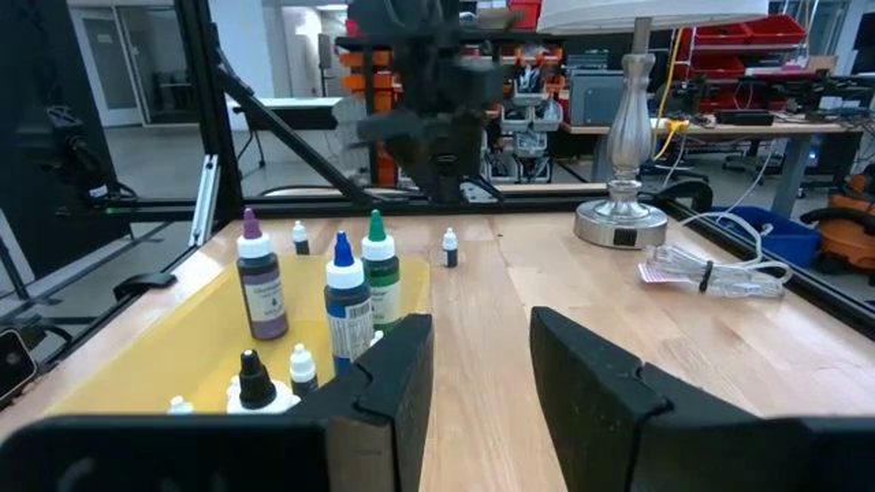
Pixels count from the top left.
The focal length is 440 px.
- What is the distance between the camera and the purple-capped, in centimeters? Return JSON.
- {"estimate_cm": 38.0}
- Is the purple-capped located at the right of the gripper, in this picture? Return JSON.
- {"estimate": false}
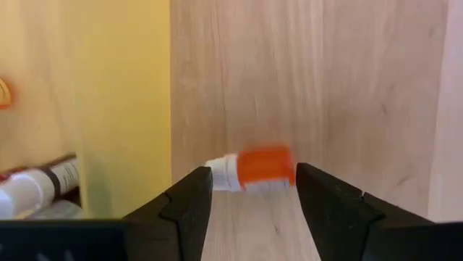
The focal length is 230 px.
- What is the distance between the camera and the white cap near (222,173), in centimeters? Return JSON.
- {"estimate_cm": 10.7}
- Is the white cap near (222,173) located at the right of the gripper, in this picture? Return JSON.
- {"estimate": false}
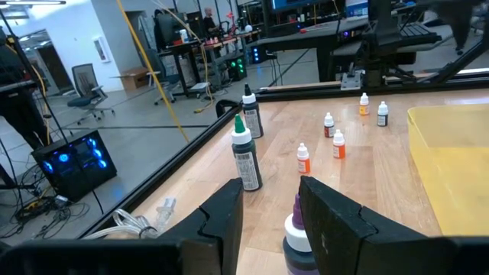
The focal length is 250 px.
- What is the distance between the camera and the purple-capped bottle near (296,233), in centimeters? Return JSON.
- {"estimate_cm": 21.1}
- Is the purple-capped bottle near (296,233) located at the right of the gripper, in this picture? Return JSON.
- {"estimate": true}
